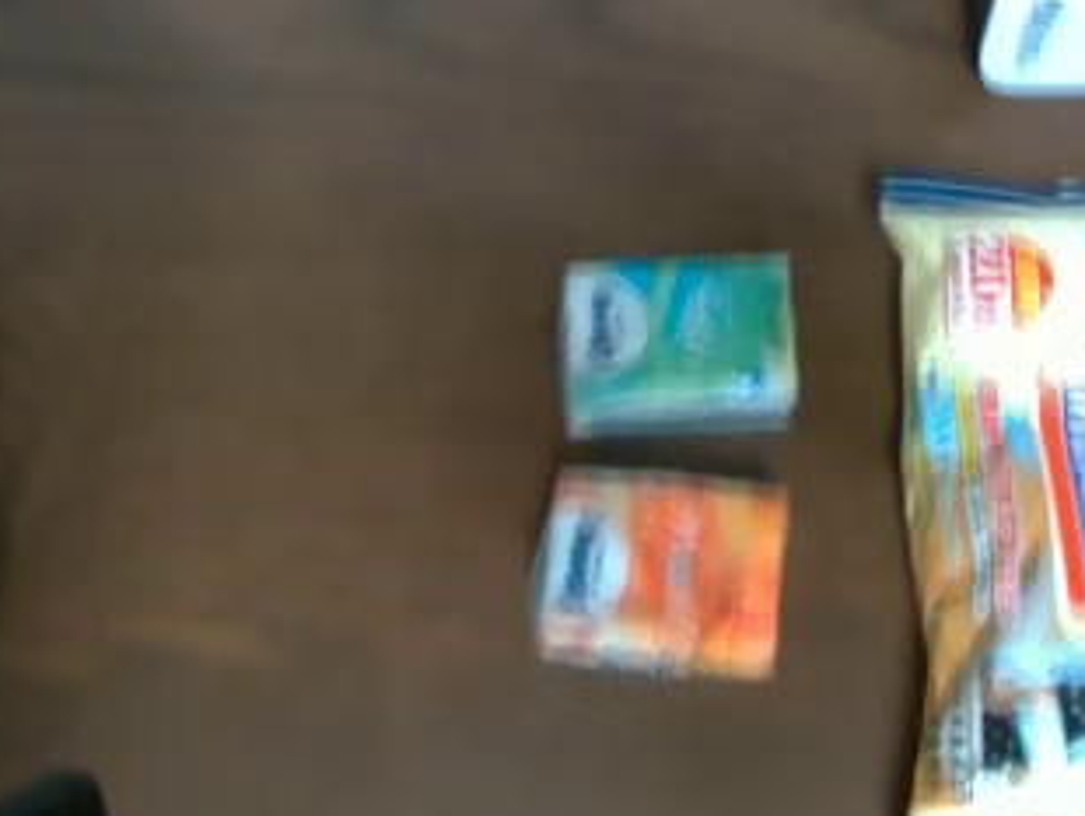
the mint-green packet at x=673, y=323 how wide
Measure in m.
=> 0.073 m.
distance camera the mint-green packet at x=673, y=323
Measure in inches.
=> 14.3 in.
